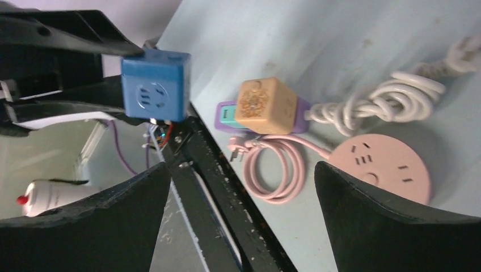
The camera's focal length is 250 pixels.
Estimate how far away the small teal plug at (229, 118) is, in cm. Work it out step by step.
True size ≈ 3.3 cm
Edge pixels: (224, 106), (233, 127)
Size in pixels = √((233 − 224)² + (127 − 106)²) = 23 px
Depth = focal length × true size ÷ size in pixels = 250 × 3.3 ÷ 23 = 35.9 cm
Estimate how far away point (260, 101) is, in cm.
28.8
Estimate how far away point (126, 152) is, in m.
0.672
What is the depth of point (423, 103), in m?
0.232
